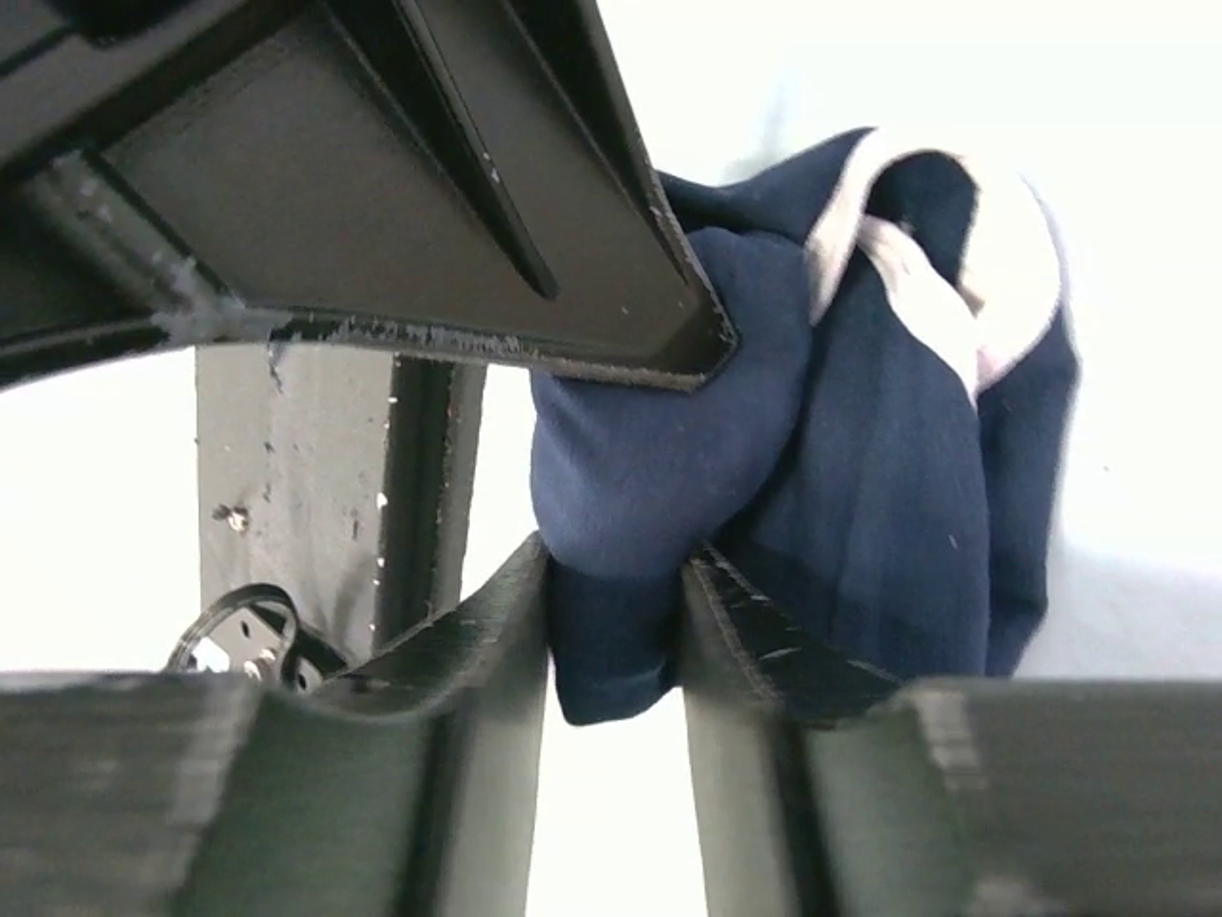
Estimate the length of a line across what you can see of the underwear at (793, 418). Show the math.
Actual size ~ 8.5 cm
Endpoints: (531, 449), (1077, 385)
Size in pixels = sqrt((1077 - 531)**2 + (449 - 385)**2) = 550 px
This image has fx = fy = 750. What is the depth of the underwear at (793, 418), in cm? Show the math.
Distance from the camera = focal length * actual size / size in pixels = 750 * 8.5 / 550 = 11.6 cm
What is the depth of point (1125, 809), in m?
0.031
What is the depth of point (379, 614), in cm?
23.9
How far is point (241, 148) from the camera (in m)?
0.079
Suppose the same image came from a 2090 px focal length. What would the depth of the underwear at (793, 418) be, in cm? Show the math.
Distance from the camera = focal length * actual size / size in pixels = 2090 * 8.5 / 550 = 32.3 cm
